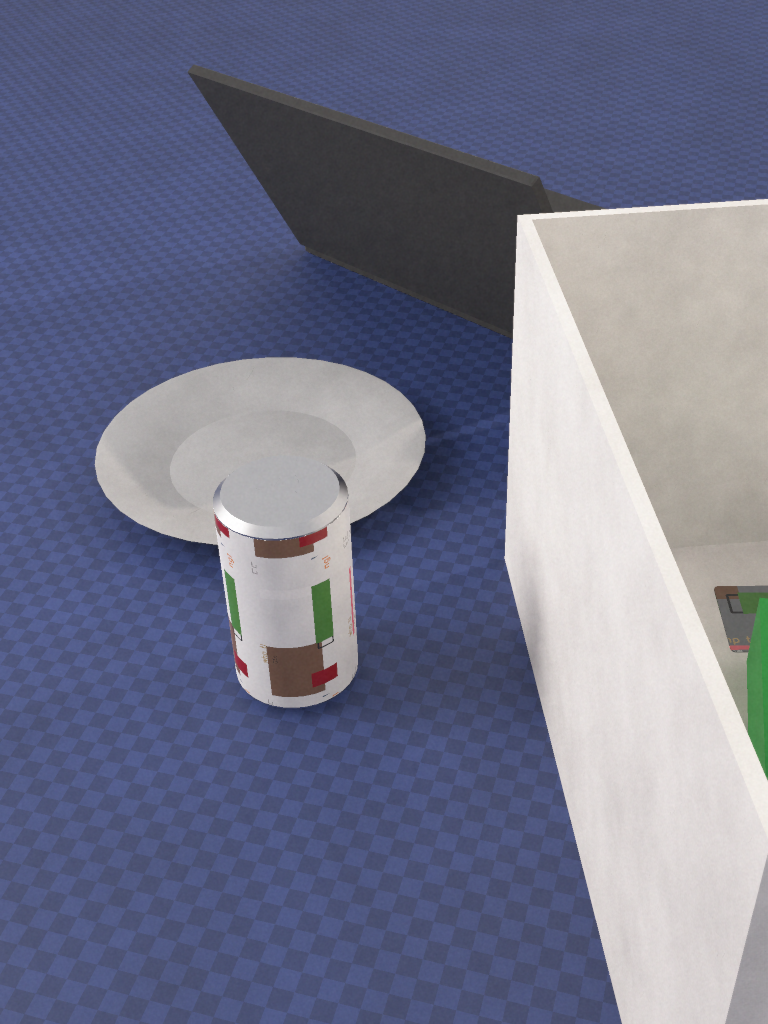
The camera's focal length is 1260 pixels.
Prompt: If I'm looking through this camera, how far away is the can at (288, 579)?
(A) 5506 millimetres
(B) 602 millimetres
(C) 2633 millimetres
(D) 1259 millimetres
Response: B

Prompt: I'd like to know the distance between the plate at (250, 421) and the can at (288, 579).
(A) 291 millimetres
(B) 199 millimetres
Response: A

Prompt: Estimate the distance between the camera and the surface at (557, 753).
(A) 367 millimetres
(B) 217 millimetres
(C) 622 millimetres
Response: C

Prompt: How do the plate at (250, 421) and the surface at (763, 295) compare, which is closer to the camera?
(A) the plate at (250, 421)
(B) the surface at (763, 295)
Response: B

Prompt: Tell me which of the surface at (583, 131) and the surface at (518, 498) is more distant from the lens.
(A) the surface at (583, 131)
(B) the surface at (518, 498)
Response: A

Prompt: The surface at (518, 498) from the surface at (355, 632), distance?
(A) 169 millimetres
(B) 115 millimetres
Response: B

